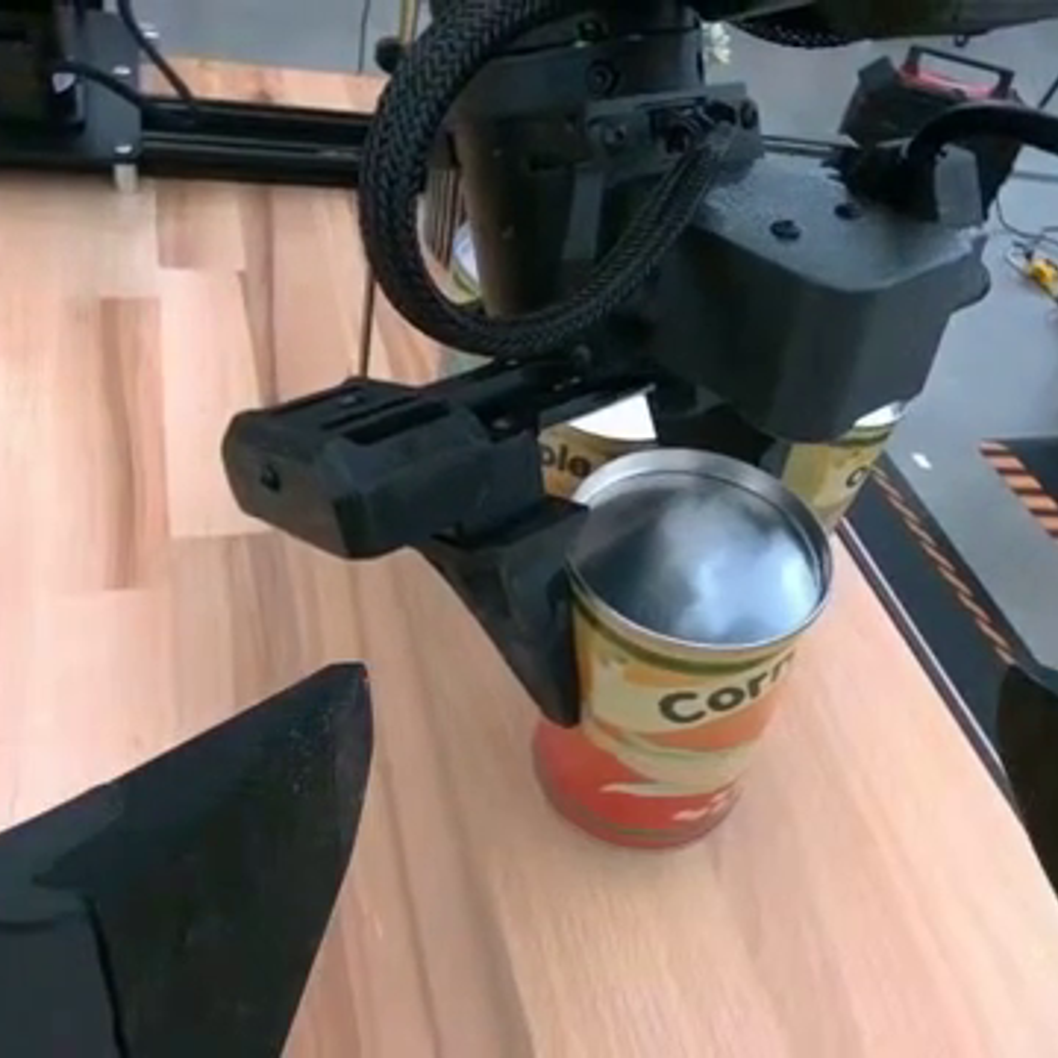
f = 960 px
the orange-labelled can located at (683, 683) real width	5.6 cm
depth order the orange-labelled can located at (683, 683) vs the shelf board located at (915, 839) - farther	the shelf board
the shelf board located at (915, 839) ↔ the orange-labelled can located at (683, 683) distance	14.9 cm
